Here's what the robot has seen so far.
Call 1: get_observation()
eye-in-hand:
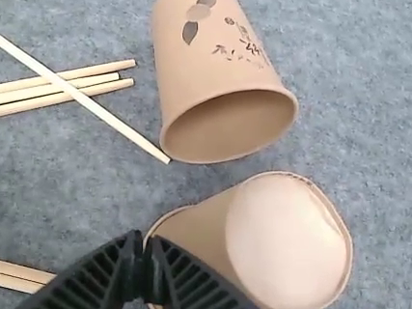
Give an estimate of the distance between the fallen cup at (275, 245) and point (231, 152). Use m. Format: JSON {"value_m": 0.109}
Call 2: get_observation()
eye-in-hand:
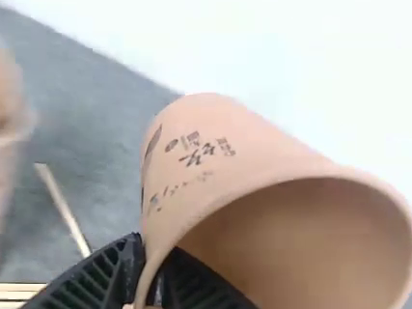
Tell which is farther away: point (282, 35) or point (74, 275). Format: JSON {"value": "point (282, 35)"}
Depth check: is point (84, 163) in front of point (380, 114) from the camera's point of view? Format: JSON {"value": true}
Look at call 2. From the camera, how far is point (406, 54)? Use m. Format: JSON {"value_m": 0.446}
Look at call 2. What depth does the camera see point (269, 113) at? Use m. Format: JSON {"value_m": 0.539}
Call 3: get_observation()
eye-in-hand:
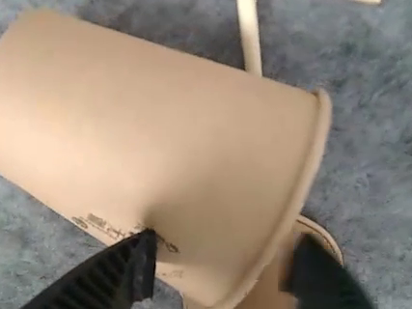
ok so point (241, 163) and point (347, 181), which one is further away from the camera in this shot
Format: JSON {"value": "point (347, 181)"}
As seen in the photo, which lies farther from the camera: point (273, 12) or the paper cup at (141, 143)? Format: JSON {"value": "point (273, 12)"}
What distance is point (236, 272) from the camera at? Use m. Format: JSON {"value_m": 0.114}
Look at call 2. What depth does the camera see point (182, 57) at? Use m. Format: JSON {"value_m": 0.486}
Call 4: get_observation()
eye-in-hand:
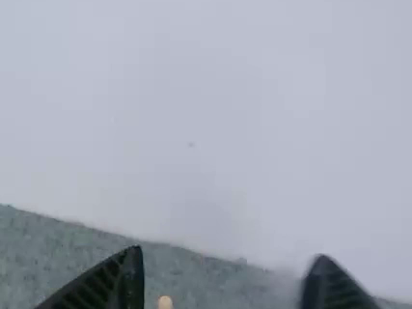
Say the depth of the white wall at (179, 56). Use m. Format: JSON {"value_m": 0.393}
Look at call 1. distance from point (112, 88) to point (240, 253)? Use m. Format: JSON {"value_m": 0.145}
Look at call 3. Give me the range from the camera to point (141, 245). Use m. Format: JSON {"value_m": 0.117}
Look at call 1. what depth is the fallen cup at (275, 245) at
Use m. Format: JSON {"value_m": 0.160}
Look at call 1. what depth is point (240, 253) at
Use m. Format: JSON {"value_m": 0.153}
